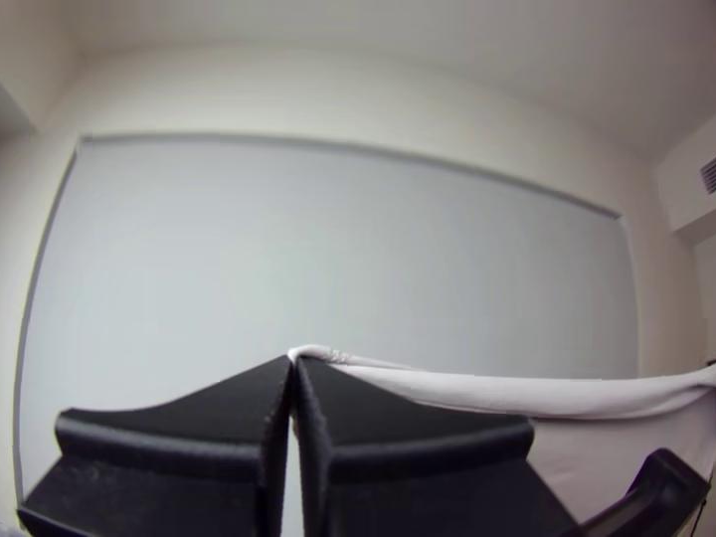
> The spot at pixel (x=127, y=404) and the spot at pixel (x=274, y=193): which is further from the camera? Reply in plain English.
Of the spot at pixel (x=127, y=404) and the spot at pixel (x=274, y=193), the camera is farther from the spot at pixel (x=274, y=193).
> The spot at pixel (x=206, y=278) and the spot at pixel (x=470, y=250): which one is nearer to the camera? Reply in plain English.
In this photo, of the spot at pixel (x=206, y=278) and the spot at pixel (x=470, y=250), the one closer to the camera is the spot at pixel (x=206, y=278).
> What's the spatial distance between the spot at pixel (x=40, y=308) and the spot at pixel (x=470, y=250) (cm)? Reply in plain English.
A straight line from the spot at pixel (x=40, y=308) to the spot at pixel (x=470, y=250) would be 102.8cm long.
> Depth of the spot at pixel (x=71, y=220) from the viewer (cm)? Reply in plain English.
Along the camera's viewing axis, the spot at pixel (x=71, y=220) is 61.3cm out.
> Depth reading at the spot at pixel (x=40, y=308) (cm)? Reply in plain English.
The spot at pixel (x=40, y=308) lies at roughly 54.0cm from the camera.
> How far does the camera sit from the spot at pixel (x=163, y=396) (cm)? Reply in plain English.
The distance from the camera to the spot at pixel (x=163, y=396) is 56.3cm.
